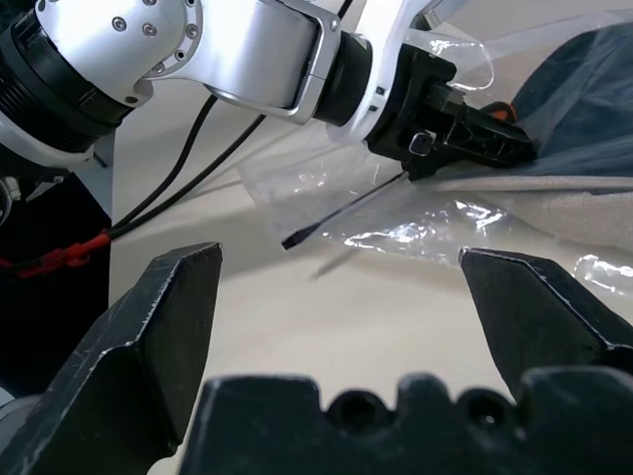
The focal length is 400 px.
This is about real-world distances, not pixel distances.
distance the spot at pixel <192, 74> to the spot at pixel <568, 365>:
17.5 centimeters
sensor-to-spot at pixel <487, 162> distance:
22.3 centimeters
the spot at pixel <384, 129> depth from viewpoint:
20.6 centimeters
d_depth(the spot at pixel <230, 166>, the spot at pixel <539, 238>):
11.6 centimeters
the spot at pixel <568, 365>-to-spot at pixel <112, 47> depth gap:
9.7 centimeters
